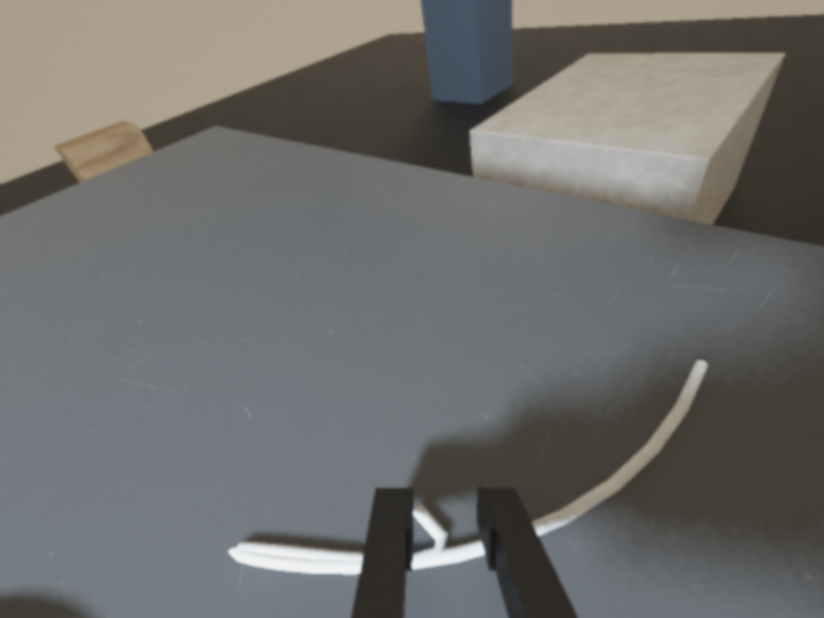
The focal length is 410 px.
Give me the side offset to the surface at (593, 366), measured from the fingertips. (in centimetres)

Just about 6.9 cm to the right.

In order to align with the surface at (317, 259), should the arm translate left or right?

Going by the photo, left.

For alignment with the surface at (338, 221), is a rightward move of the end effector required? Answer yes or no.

No.

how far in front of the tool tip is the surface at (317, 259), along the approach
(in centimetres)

About 15.2 cm.

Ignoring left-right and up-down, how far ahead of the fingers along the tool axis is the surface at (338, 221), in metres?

0.190 m in the pointing direction.

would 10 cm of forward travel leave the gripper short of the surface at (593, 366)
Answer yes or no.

No.

